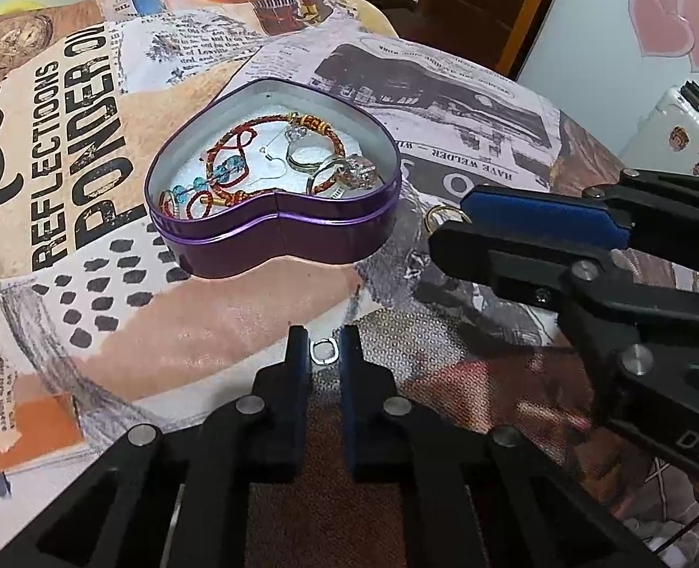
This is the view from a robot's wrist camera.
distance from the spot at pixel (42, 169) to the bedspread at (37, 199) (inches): 1.0
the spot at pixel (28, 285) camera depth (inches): 4.6
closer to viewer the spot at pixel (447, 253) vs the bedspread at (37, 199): spot at pixel (447, 253)
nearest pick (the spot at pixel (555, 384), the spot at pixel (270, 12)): spot at pixel (555, 384)
